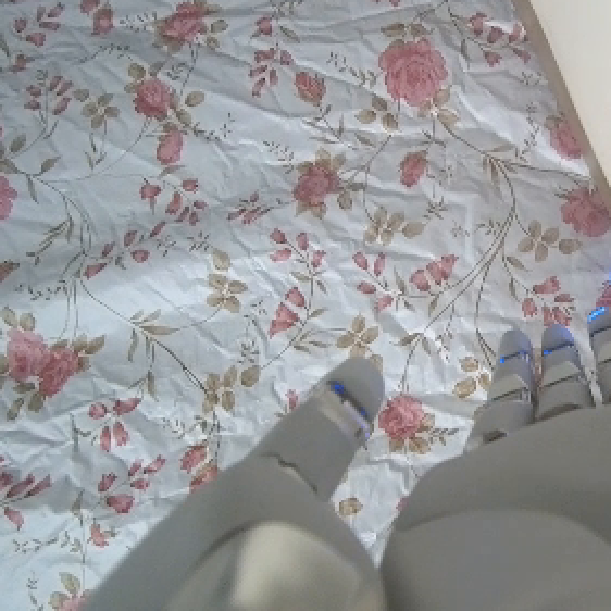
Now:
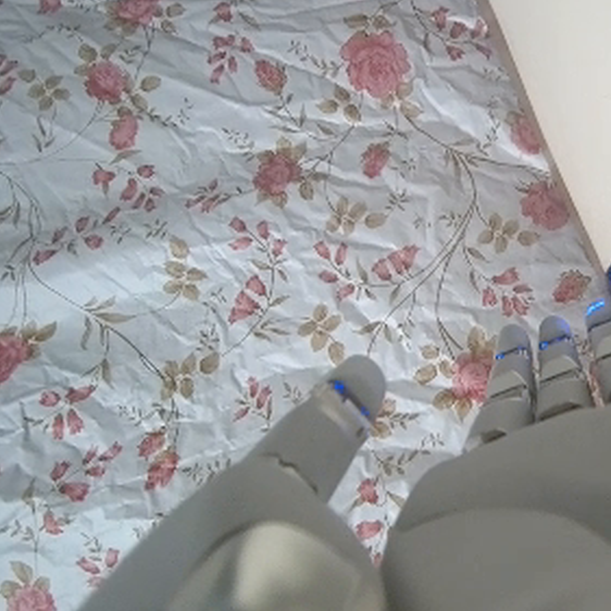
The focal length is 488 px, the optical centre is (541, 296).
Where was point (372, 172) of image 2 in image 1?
[410, 181]
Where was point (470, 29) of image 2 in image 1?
[508, 33]
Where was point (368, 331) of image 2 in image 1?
[406, 343]
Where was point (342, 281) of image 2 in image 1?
[380, 292]
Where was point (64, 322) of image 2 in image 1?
[112, 335]
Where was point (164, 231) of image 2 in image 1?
[207, 244]
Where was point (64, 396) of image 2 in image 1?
[111, 409]
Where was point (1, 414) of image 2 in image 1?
[52, 425]
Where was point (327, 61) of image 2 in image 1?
[365, 71]
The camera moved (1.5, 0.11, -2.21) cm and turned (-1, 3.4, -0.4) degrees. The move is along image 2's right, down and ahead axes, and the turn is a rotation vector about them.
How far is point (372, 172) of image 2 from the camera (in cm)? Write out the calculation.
In image 1: (410, 181)
Lens distortion: small, but non-square pixels can throw off triangulation
Depth by eye ~ 59.3 cm
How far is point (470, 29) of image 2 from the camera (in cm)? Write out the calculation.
In image 1: (508, 33)
Lens distortion: small, but non-square pixels can throw off triangulation
Depth by eye ~ 62.7 cm
